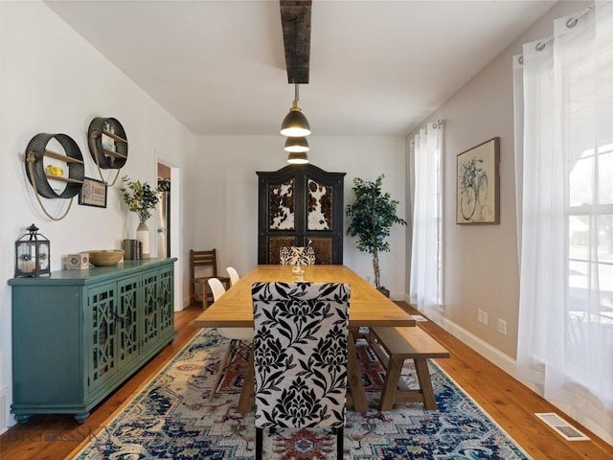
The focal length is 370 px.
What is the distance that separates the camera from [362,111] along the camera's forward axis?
448cm

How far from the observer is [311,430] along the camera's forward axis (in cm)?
205

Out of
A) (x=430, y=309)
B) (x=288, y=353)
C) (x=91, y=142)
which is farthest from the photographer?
(x=430, y=309)

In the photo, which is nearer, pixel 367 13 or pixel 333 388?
pixel 333 388

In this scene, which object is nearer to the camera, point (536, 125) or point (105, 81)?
point (536, 125)

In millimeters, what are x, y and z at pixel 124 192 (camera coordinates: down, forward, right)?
(-344, 3387, -1657)

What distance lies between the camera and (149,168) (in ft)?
13.1

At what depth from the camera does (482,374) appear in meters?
2.87

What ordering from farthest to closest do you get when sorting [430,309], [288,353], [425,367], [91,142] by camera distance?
[430,309], [91,142], [425,367], [288,353]

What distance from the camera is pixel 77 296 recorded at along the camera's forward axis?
2111 millimetres

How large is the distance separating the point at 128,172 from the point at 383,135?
372 centimetres

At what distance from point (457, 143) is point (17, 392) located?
406 cm

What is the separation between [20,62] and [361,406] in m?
2.85

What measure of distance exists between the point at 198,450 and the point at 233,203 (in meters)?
4.19

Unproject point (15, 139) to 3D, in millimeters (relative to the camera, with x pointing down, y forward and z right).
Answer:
(-516, 2125, -1657)

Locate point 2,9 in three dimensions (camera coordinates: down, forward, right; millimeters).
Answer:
(-1195, 2018, -1646)

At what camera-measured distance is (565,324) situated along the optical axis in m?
2.18

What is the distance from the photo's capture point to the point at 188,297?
213 inches

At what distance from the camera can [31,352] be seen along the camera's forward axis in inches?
83.0

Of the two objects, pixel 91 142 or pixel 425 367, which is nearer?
pixel 425 367

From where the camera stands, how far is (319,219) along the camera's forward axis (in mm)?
5180

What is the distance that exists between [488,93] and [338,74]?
131 cm
